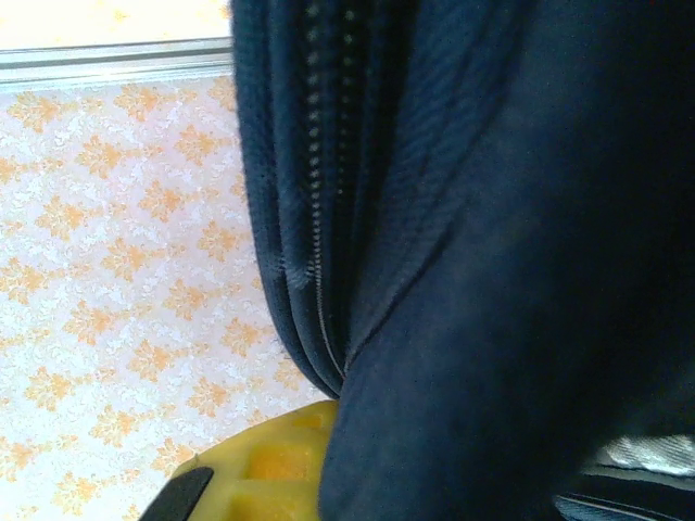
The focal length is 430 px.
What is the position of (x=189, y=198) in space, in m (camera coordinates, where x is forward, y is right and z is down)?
(0.604, -0.232, -0.084)

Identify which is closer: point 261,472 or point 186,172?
point 261,472

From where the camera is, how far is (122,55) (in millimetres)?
560

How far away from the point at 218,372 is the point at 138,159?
320 millimetres

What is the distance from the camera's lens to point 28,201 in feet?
1.77

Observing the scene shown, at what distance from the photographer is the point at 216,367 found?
60.6 cm

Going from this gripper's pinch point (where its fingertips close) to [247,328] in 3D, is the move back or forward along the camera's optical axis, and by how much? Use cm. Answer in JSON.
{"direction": "forward", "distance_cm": 52.9}

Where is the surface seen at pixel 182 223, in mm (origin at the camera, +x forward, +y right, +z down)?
(600, -239, -48)

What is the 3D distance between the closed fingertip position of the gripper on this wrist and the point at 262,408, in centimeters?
57.9

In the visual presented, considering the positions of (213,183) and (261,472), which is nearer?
(261,472)

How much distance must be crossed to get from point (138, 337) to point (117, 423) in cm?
11.7

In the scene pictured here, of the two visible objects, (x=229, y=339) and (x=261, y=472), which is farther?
(x=229, y=339)

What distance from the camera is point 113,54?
21.86 inches

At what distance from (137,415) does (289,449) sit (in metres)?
0.60

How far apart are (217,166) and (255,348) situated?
0.895 ft

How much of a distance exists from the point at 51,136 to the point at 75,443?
402mm

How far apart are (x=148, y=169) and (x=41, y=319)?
0.24 meters

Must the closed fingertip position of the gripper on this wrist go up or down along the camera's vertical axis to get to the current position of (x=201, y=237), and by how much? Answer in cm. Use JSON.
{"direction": "up", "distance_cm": 6.4}

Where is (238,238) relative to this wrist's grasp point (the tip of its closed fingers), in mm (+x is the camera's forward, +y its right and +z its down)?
(530, -167, -63)

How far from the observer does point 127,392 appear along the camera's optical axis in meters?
0.57

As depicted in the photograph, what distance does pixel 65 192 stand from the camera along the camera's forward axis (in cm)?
55.3

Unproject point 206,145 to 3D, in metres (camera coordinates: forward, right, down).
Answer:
(0.614, -0.210, -0.161)

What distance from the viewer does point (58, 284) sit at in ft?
1.79

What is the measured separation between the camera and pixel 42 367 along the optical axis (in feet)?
1.76

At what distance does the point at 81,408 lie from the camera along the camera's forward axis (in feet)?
1.80
